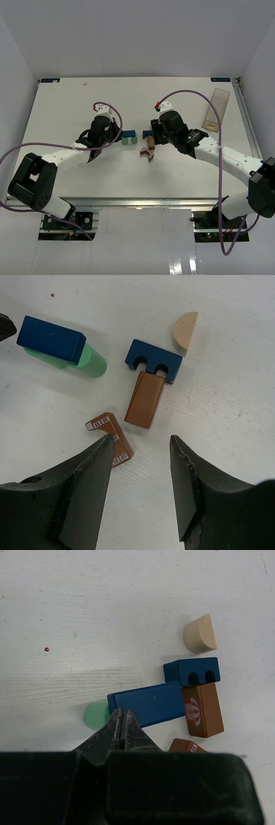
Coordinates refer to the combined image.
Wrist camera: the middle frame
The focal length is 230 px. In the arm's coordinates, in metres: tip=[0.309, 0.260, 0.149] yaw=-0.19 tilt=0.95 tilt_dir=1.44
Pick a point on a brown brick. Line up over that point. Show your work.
Brown brick: at (145, 399)
Spot straight below the gripper: (154, 435)
Gap right in the picture ≈ -0.008 m
Gap up in the picture ≈ 0.040 m
Picture right, in the arm's axes = (cos(yaw), sin(yaw)) = (cos(-0.19), sin(-0.19)) = (0.982, -0.189)
Picture up, in the arm's axes = (-sin(yaw), cos(yaw)) = (0.189, 0.982)
Move = gap right * picture right + gap up * picture up = -0.008 * (0.982, -0.189) + 0.040 * (0.189, 0.982) = (0.000, 0.041) m
Target = tip + move = (0.309, 0.260) + (0.000, 0.041) = (0.309, 0.301) m
Distance to move = sqrt(0.000^2 + 0.041^2) = 0.041 m
Lined up to begin with (within 0.02 m)? 0.041 >= 0.02, so no
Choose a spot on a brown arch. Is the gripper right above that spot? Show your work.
Brown arch: at (104, 425)
Spot straight below the gripper: (154, 435)
Gap right in the picture ≈ -0.054 m
Gap up in the picture ≈ 0.011 m
Picture right, in the arm's axes = (cos(yaw), sin(yaw)) = (cos(-0.19), sin(-0.19)) = (0.982, -0.189)
Picture up, in the arm's axes = (-sin(yaw), cos(yaw)) = (0.189, 0.982)
Move = gap right * picture right + gap up * picture up = -0.054 * (0.982, -0.189) + 0.011 * (0.189, 0.982) = (-0.051, 0.021) m
Target = tip + move = (0.309, 0.260) + (-0.051, 0.021) = (0.258, 0.281) m
Distance to move = sqrt((-0.051)^2 + 0.021^2) = 0.055 m
Lined up (within 0.02 m)? 0.055 >= 0.02, so no
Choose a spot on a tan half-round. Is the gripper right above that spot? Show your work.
Tan half-round: at (186, 331)
Spot straight below the gripper: (154, 435)
Gap right in the picture ≈ 0.037 m
Gap up in the picture ≈ 0.115 m
Picture right, in the arm's axes = (cos(yaw), sin(yaw)) = (cos(-0.19), sin(-0.19)) = (0.982, -0.189)
Picture up, in the arm's axes = (-sin(yaw), cos(yaw)) = (0.189, 0.982)
Move = gap right * picture right + gap up * picture up = 0.037 * (0.982, -0.189) + 0.115 * (0.189, 0.982) = (0.058, 0.106) m
Target = tip + move = (0.309, 0.260) + (0.058, 0.106) = (0.367, 0.366) m
Distance to move = sqrt(0.058^2 + 0.106^2) = 0.121 m
Lined up (within 0.02 m)? 0.121 >= 0.02, so no
